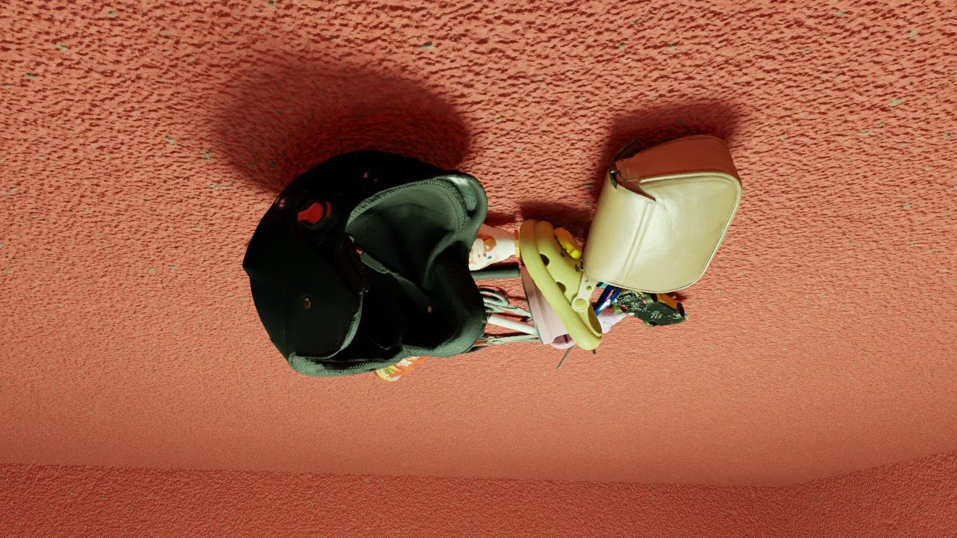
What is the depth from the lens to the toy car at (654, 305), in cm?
109.0
